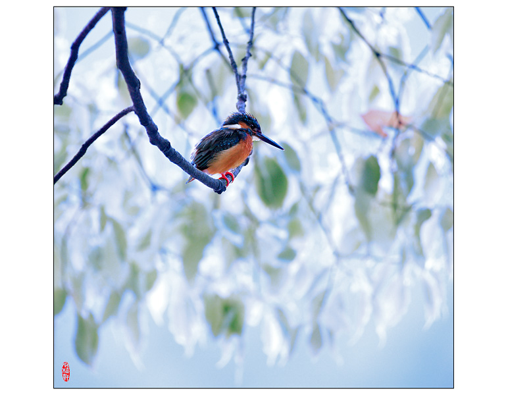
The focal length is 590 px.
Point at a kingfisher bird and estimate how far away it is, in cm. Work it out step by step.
Position in the image: (228, 145)
Opposite edges: (185, 182), (258, 123)
Size in the image = √((258 − 185)² + (182 − 123)²) = 94 px
Physical size ≈ 14.0 cm
Distance = focal length × physical size ÷ size in the image = 590 × 14.0 ÷ 94 = 87.9 cm
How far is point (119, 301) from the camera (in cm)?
97.9
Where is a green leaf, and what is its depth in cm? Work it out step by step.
Position in the image: (195, 236)
Opposite edges: (190, 280), (199, 203)
Size in the image = √((199 − 190)² + (280 − 203)²) = 78 px
Physical size ≈ 12.7 cm
Distance = focal length × physical size ÷ size in the image = 590 × 12.7 ÷ 78 = 96.1 cm
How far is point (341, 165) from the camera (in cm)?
99.6
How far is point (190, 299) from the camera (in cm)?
98.3
